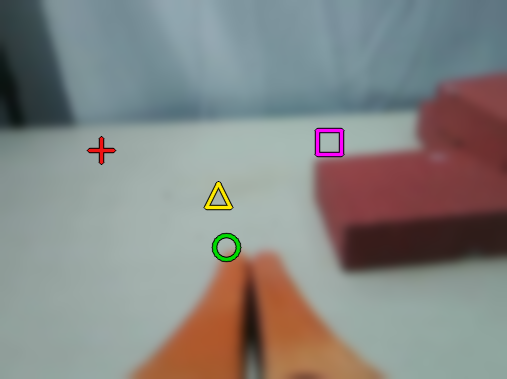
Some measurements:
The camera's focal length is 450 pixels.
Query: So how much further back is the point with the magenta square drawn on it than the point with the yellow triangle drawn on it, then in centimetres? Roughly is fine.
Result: 10 cm
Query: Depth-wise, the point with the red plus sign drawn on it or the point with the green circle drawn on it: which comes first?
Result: the point with the green circle drawn on it
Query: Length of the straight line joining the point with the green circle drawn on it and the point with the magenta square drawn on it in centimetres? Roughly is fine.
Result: 26 cm
